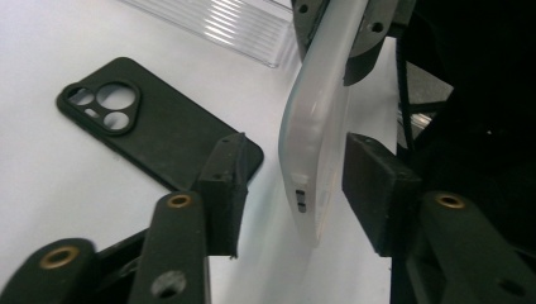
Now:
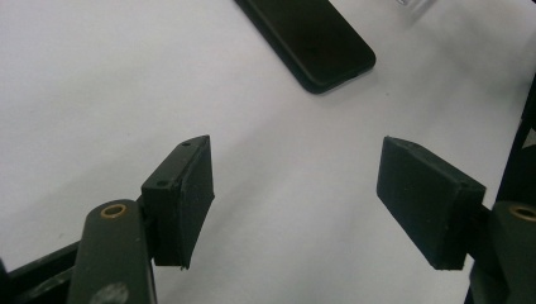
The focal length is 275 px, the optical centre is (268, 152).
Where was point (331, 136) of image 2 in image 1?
[244, 250]
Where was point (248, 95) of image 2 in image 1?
hidden
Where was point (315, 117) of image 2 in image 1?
hidden
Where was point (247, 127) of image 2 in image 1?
hidden
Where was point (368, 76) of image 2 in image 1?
[261, 167]
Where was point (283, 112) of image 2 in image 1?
hidden
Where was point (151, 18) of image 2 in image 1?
[29, 217]
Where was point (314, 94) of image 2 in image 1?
hidden
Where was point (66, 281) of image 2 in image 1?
on the gripper
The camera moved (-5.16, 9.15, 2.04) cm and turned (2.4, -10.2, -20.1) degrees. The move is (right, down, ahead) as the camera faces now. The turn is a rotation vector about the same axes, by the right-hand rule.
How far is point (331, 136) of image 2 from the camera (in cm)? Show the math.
In image 1: (244, 250)
Lens distortion: small
With the camera's turn undone = (244, 250) rotated by (-2.4, 10.2, 20.1) degrees = (258, 256)
Shift in y = 256 - 136 = 120 px
Pixels from centre = 256 - 152 = 104 px
Depth = (focal length * move down - pixels from centre * move ahead) / shift = (275 * 9.15 - 104 * 2.04) / 120 = (2516.25 - 212.16) / 120 = 2304.09 / 120 = 19.2 cm
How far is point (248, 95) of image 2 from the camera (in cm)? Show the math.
In image 1: hidden, so can't triangulate
Depth ~ 18.3 cm
